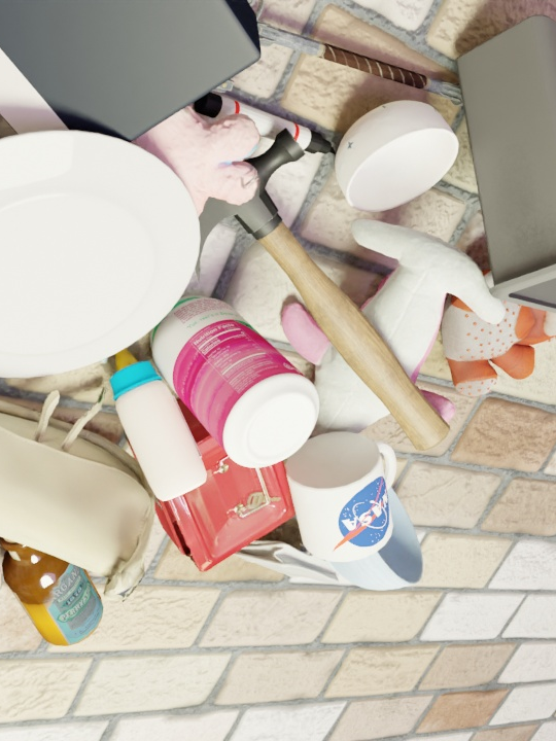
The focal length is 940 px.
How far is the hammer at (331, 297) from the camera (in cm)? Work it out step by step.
Edge pixels: (275, 138), (436, 446)
Real size across the line of sight ≈ 30.0 cm
Size in pixels = √((436 - 275)² + (446 - 138)²) = 348 px
Distance = focal length · real size / size in pixels = 940 · 30.0 / 348 = 81.0 cm
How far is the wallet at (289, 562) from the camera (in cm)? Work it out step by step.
Edge pixels: (249, 544), (341, 584)
Real size across the line of sight ≈ 11.2 cm
Size in pixels = √((341 - 249)² + (584 - 544)²) = 100 px
Distance = focal length · real size / size in pixels = 940 · 11.2 / 100 = 105.3 cm
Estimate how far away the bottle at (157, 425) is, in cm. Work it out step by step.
Edge pixels: (120, 351), (185, 494)
Real size across the line of sight ≈ 13.5 cm
Size in pixels = √((185 - 120)² + (494 - 351)²) = 157 px
Distance = focal length · real size / size in pixels = 940 · 13.5 / 157 = 80.8 cm
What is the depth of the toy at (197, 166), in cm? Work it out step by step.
Edge pixels: (133, 143), (259, 142)
Real size across the line of sight ≈ 9.7 cm
Size in pixels = √((259 - 133)² + (143 - 142)²) = 126 px
Distance = focal length · real size / size in pixels = 940 · 9.7 / 126 = 72.4 cm
